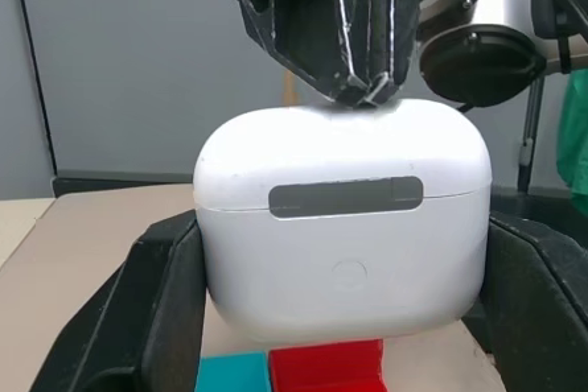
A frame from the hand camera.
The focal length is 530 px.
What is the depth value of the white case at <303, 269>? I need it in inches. Around 3.4 inches.
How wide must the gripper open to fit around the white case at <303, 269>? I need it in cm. Maybe 4.8 centimetres.
